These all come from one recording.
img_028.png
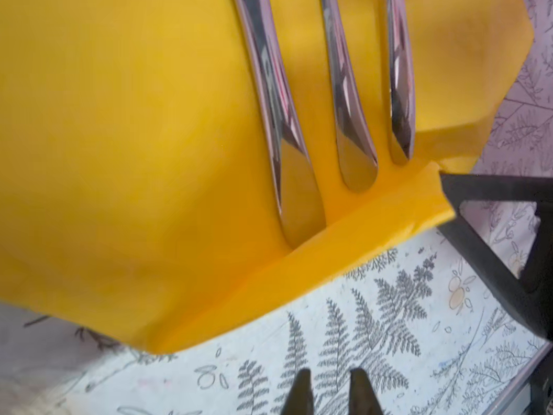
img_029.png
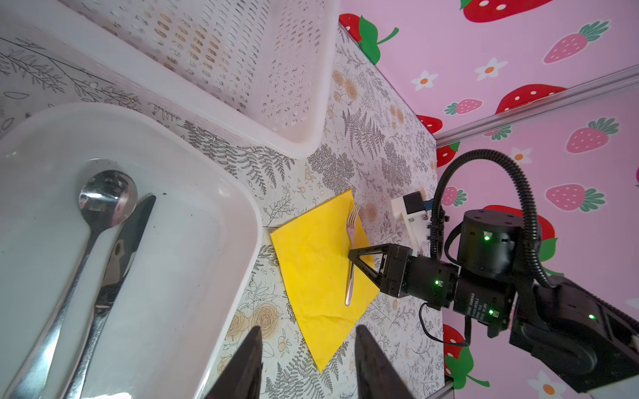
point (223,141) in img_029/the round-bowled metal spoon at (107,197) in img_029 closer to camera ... round-bowled metal spoon at (107,197) in img_029
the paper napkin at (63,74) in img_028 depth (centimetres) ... 9.0
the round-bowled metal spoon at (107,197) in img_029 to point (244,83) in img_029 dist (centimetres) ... 19.5
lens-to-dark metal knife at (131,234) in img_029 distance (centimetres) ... 19.7
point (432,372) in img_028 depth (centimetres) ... 19.4
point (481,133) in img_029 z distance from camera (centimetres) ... 73.8
